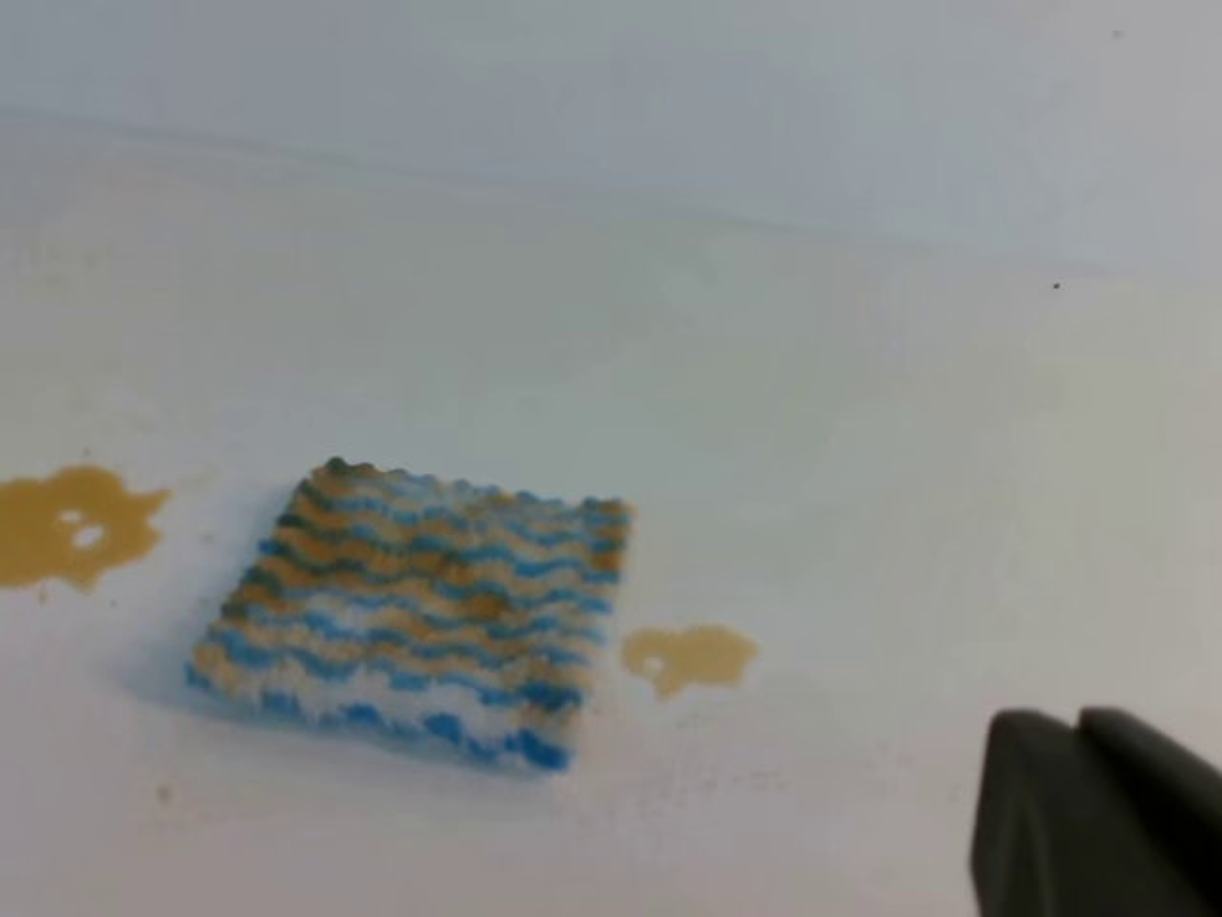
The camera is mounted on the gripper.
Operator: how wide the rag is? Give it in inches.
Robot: Approx. 4.1 inches
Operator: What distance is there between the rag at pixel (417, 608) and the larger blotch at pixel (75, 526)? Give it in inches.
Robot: Approx. 4.2 inches
